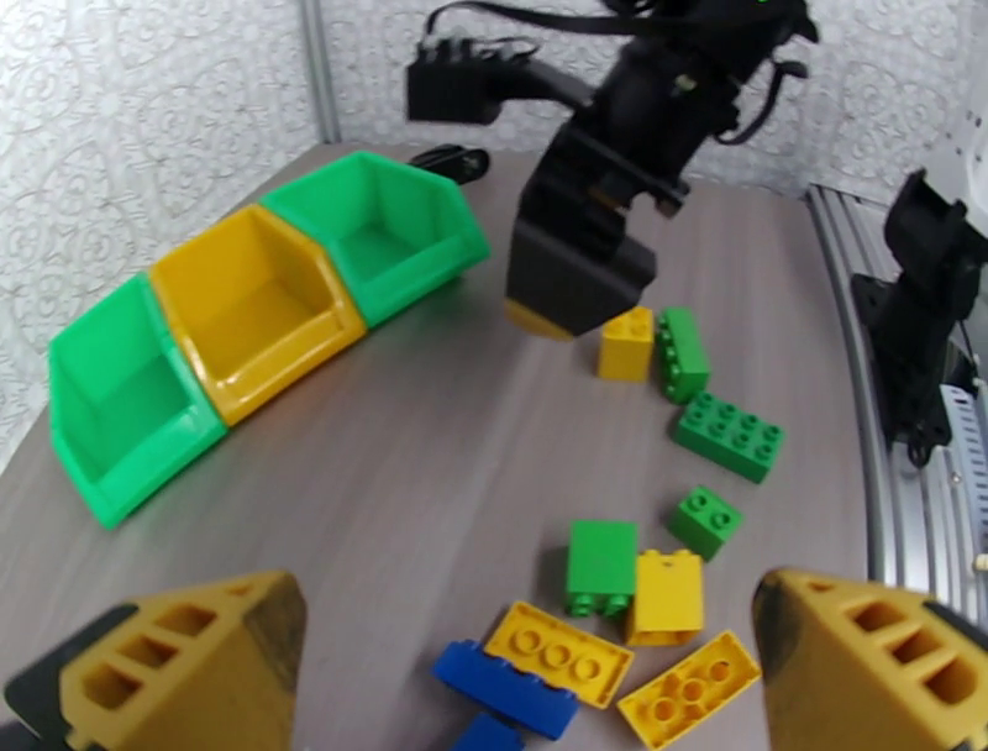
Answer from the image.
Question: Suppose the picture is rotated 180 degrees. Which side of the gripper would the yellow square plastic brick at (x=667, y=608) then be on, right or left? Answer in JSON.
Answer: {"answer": "left"}

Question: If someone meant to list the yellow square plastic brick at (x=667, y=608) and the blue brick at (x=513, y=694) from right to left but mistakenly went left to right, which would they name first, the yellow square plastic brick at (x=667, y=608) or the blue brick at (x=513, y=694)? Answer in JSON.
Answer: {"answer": "the blue brick"}

